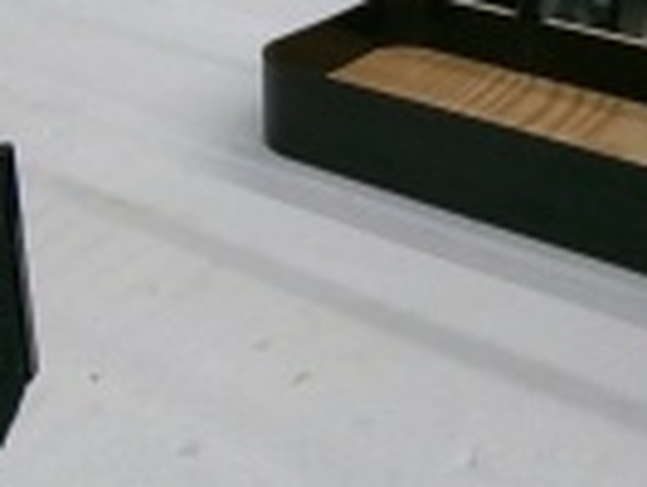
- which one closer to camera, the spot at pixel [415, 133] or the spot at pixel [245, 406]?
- The spot at pixel [245, 406]
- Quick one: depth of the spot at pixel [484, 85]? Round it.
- 37 cm
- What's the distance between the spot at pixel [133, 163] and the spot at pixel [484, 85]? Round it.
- 13 cm
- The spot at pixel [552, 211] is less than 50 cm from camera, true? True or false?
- True
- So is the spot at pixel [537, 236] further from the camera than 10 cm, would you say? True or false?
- True
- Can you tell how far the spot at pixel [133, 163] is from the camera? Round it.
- 32 cm
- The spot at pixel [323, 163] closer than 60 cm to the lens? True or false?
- True
